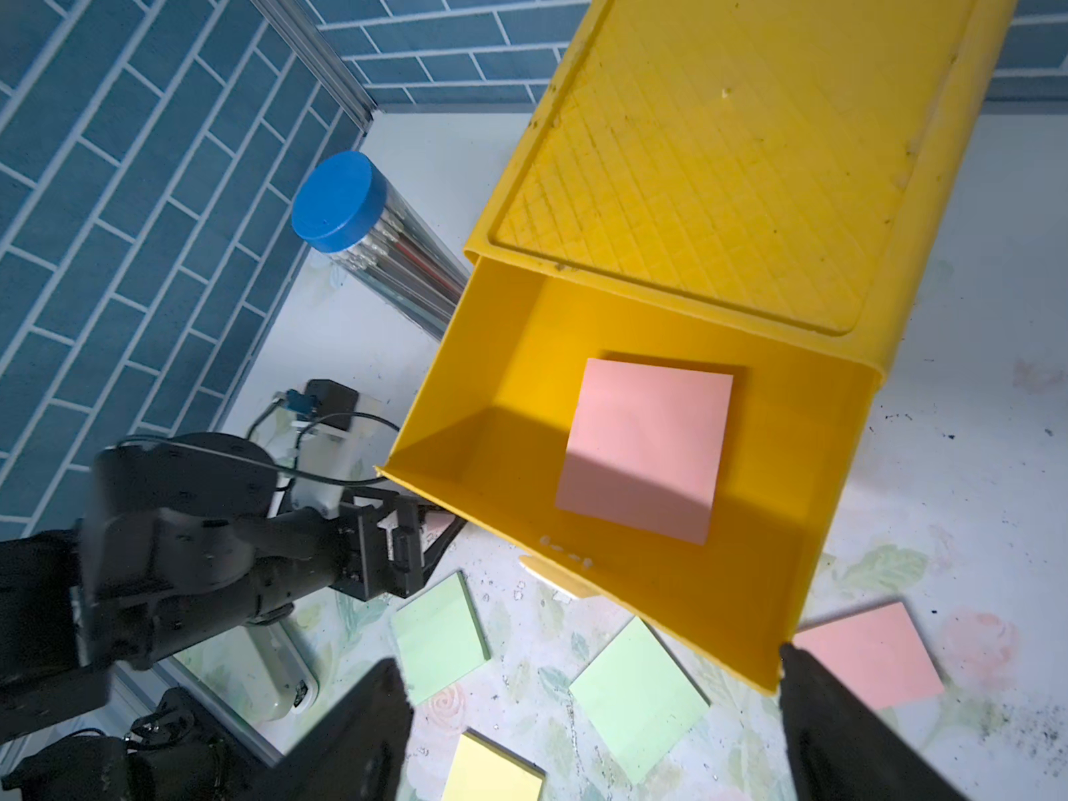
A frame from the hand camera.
Operator: Checking: how far is the light green sticky note located at (639, 699) from my camera right now (centimeters)? Leave out the unit.
Robot: 34.1
Operator: Tell me if the light green sticky note located at (639, 699) is wider than 4 cm.
Robot: yes
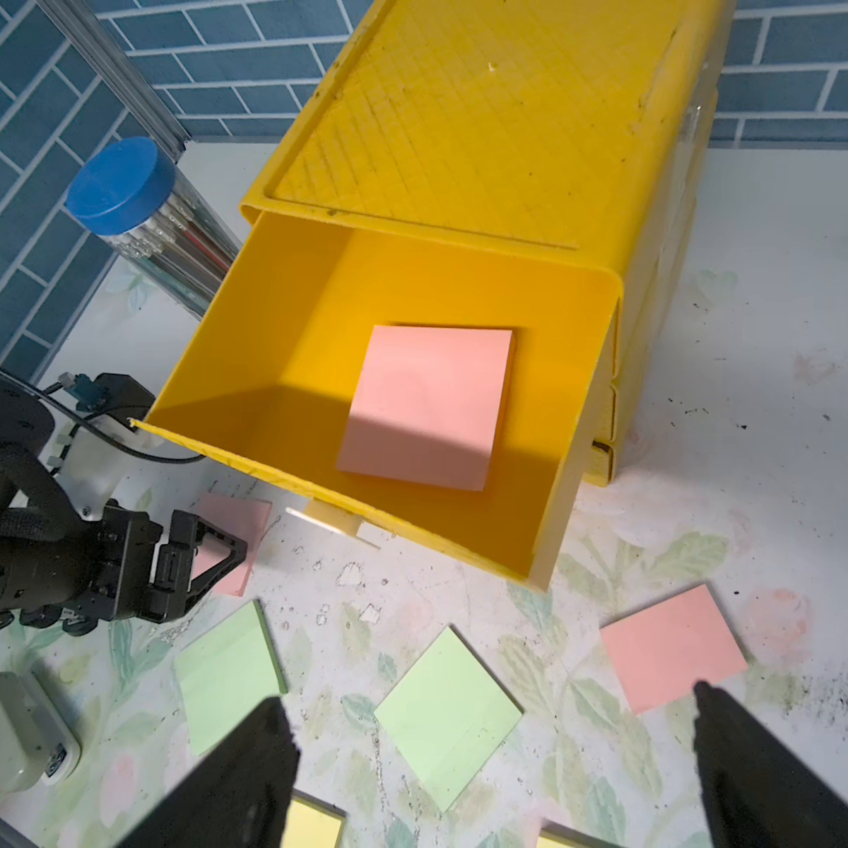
Operator: Checking: how far is the blue lid from my camera right now (centimeters)? Leave out the unit.
Robot: 29.8
